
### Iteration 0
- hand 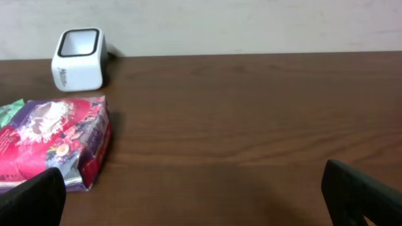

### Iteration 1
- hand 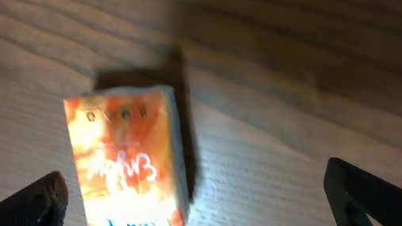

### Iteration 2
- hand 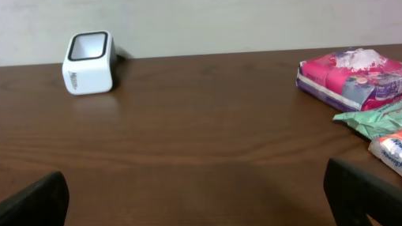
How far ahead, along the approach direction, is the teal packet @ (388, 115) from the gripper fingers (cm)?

21.3

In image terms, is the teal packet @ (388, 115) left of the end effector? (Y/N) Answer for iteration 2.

N

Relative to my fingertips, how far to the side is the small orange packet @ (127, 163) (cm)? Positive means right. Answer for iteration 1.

-2.8

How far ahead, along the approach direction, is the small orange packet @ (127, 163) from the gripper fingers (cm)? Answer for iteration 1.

2.1

